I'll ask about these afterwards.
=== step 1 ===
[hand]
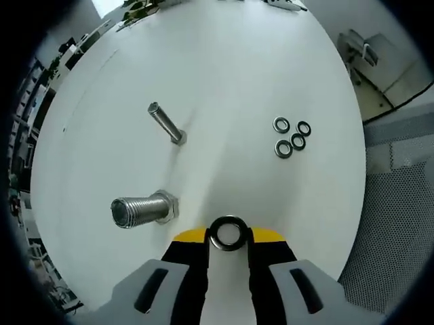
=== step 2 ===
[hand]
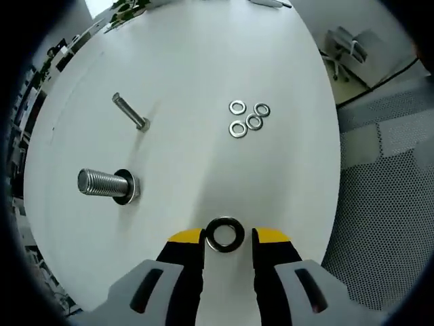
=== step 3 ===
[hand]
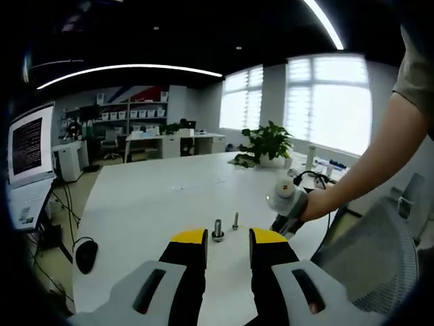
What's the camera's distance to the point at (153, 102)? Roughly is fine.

It's about 4733 millimeters away.

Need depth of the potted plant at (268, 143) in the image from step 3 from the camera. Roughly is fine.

Looks like 1043 millimeters.

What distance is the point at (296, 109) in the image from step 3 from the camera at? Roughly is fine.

About 2389 millimeters from the camera.

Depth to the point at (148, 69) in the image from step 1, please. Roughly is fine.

Around 169 millimeters.

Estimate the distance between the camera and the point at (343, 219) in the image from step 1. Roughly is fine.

Roughly 121 millimeters from the viewpoint.

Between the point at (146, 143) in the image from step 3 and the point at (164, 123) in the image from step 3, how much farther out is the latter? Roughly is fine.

The gap is 753 millimeters.

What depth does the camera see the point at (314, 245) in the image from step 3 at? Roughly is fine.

Roughly 332 millimeters.

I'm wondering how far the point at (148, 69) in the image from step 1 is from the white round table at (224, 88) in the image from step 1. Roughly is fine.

Around 143 millimeters, point to point.

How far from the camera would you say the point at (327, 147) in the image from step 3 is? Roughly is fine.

Its depth is about 1984 millimeters.

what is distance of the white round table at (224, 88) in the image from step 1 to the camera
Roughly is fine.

Approximately 154 millimeters.

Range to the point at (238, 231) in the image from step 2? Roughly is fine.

Looks like 124 millimeters.

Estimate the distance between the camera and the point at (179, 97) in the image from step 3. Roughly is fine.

5348 millimeters or so.

